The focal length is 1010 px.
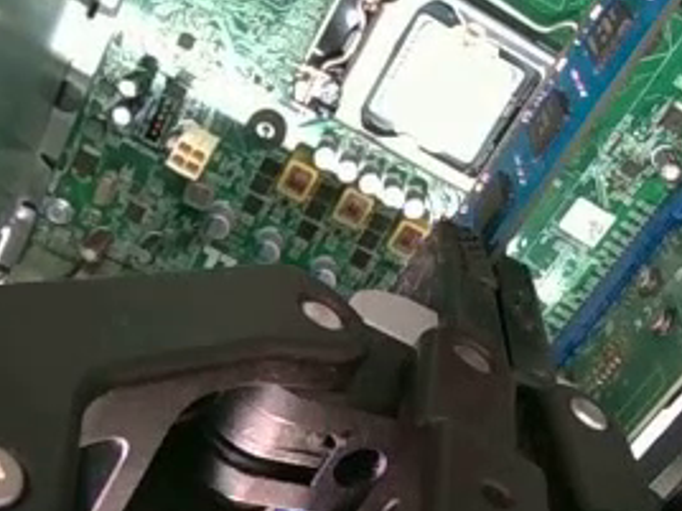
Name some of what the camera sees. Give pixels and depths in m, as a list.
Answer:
- blue stick (645, 3): 0.170 m

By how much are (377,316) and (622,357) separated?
0.500 ft

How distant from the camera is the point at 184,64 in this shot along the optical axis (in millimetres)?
293

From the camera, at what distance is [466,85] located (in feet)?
0.916

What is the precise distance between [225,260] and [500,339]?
18.7 cm

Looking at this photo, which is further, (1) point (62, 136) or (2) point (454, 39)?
(1) point (62, 136)

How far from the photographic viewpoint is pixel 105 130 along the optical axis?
0.997ft

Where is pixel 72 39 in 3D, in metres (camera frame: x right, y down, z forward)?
(-0.074, -0.059, 0.290)

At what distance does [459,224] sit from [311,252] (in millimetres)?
143

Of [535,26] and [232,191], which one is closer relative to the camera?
[535,26]

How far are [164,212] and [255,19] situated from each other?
0.217 feet

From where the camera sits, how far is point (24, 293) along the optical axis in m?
0.097

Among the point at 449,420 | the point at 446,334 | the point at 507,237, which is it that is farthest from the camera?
the point at 507,237

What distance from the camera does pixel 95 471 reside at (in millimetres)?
98

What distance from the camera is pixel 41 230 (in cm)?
32.1

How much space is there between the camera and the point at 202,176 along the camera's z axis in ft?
1.005

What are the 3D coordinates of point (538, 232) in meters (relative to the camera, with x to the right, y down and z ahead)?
(0.059, -0.007, 0.302)

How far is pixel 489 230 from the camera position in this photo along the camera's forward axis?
17.8cm
